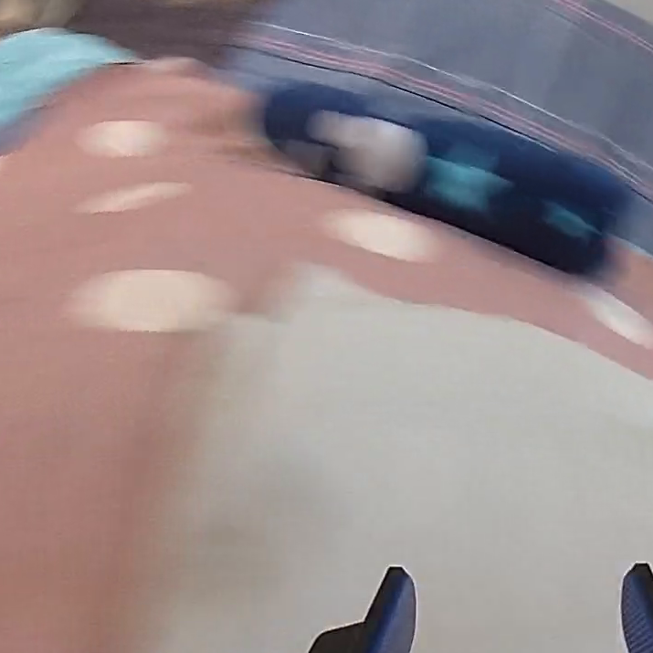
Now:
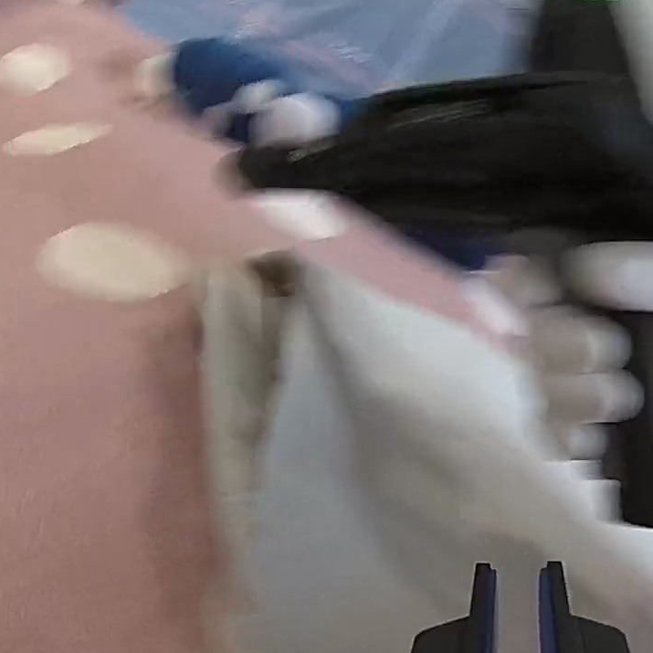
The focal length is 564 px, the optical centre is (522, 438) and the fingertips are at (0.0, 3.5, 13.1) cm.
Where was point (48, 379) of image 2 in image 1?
[65, 410]
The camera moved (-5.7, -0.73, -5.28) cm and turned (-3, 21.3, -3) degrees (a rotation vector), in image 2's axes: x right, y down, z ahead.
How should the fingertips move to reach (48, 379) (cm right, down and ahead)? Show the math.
Same point in image 1: (65, 410)
Lens distortion: too large to triangulate
Estimated depth ≈ 13.6 cm
Right of the camera ≈ -15.6 cm
Down from the camera ≈ -1.9 cm
Offset = (right, down, depth) − fingertips = (-15.6, -1.9, 13.6) − (0.0, 3.5, 13.1) = (-15.6, -5.4, 0.5) cm
Would closing now pinch that exact spot? no
